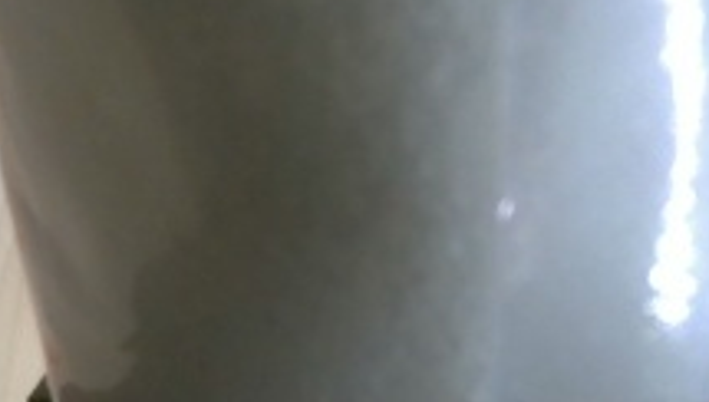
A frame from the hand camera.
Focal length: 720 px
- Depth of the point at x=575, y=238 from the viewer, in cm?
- 5.7 cm.
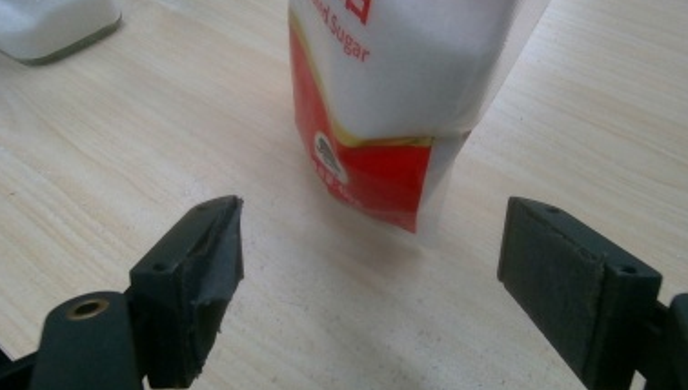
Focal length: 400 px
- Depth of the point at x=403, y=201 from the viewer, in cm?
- 13.2 cm.
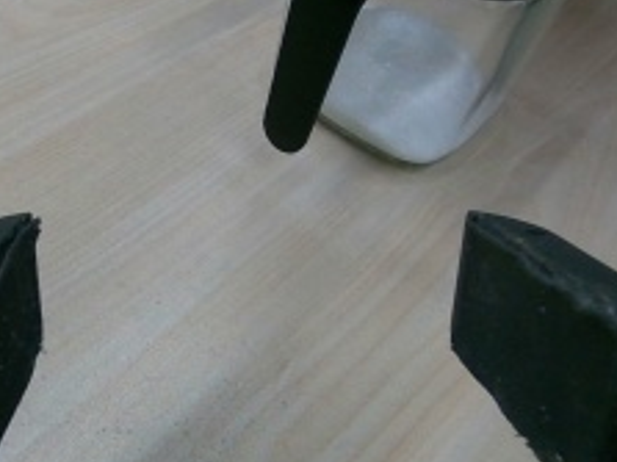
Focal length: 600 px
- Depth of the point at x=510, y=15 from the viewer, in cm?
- 17.7 cm.
